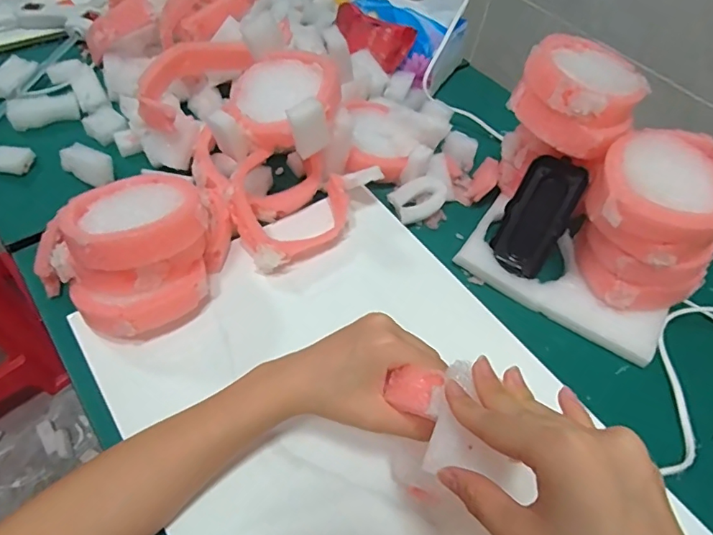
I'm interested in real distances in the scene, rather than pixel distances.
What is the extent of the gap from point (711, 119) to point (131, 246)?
2.146ft

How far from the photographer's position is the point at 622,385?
1.389 ft

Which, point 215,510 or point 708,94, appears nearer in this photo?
point 215,510

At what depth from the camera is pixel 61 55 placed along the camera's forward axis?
0.59 metres

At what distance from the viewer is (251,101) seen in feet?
1.47

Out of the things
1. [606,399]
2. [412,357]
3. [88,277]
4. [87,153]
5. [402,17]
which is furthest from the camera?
[402,17]

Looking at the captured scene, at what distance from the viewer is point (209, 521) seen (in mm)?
315

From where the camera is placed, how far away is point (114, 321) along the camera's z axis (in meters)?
0.35

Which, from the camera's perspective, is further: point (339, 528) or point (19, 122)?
point (19, 122)

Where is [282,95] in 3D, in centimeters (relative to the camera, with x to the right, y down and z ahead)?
(-6.8, -15.5, 44.9)

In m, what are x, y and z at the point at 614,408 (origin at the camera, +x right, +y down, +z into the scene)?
(0.205, 0.112, 0.412)

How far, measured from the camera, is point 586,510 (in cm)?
17.0

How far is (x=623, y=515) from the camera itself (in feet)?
0.55

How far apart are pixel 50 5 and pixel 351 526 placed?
0.70 m

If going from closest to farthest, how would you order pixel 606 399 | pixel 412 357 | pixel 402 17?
1. pixel 412 357
2. pixel 606 399
3. pixel 402 17

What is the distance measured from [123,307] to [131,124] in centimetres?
22.8

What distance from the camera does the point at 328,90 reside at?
43.2cm

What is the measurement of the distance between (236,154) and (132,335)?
17.9 cm

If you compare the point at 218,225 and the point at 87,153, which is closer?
the point at 218,225

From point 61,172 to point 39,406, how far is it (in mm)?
812

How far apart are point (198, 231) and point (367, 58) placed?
1.068 feet

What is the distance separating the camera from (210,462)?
0.990 ft

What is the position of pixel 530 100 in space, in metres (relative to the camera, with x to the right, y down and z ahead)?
(0.145, -0.141, 0.431)
